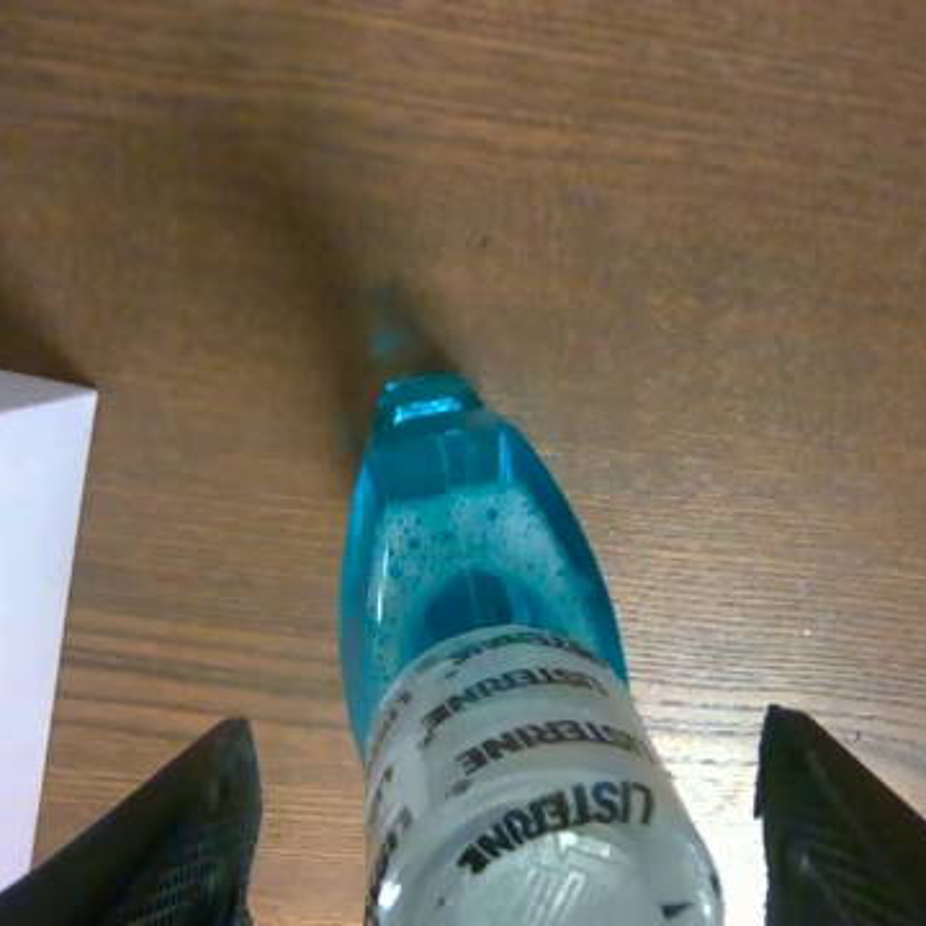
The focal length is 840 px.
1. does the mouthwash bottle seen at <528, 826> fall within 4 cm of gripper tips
Yes.
